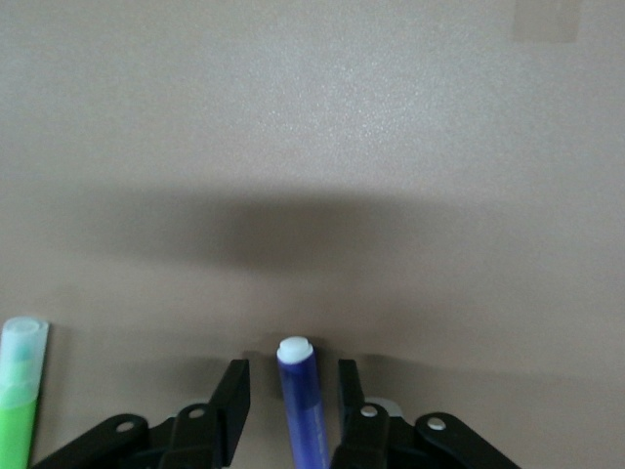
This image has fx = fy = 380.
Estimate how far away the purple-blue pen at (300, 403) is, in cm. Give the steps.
Actual size: about 1.5 cm
Edge pixels: (286, 405), (321, 401)
Size in pixels = sqrt((321 - 286)^2 + (405 - 401)^2) = 35 px
Depth = focal length * actual size / size in pixels = 380 * 1.5 / 35 = 16.3 cm
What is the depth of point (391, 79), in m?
0.140
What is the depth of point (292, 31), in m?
0.139
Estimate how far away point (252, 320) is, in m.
0.160
